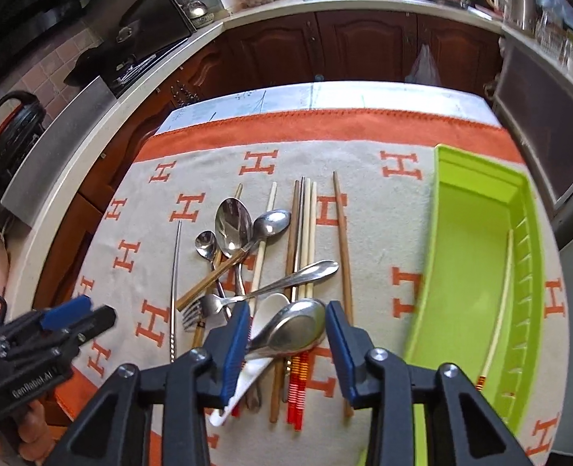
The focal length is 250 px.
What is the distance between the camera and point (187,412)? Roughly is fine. 2 in
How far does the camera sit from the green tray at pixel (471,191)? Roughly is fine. 8 in
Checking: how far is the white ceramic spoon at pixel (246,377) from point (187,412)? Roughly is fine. 5 in
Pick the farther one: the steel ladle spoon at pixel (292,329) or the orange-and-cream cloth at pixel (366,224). the orange-and-cream cloth
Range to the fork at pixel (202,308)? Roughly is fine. 8 in
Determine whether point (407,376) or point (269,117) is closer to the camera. point (407,376)
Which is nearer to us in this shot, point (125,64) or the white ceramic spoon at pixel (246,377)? the white ceramic spoon at pixel (246,377)
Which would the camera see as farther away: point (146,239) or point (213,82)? point (213,82)
